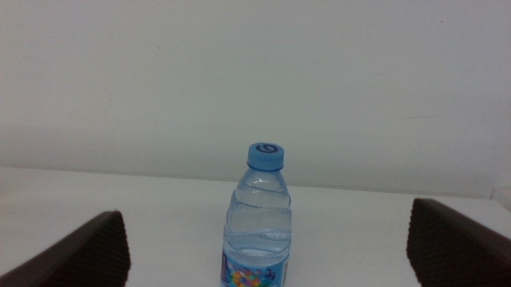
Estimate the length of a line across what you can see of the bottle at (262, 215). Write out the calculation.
True span ≈ 6.5 cm
Endpoints: (226, 213), (291, 218)
Span in the image = √((291 − 226)² + (218 − 213)²) = 65 px
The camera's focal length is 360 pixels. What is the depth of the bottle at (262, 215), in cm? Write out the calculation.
Depth = focal length × true span ÷ span in the image = 360 × 6.5 ÷ 65 = 36.0 cm
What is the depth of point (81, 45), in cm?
58.6
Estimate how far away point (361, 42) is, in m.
0.585
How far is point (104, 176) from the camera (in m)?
0.603
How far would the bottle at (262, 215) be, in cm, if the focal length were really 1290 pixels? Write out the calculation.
Depth = focal length × true span ÷ span in the image = 1290 × 6.5 ÷ 65 = 129.0 cm
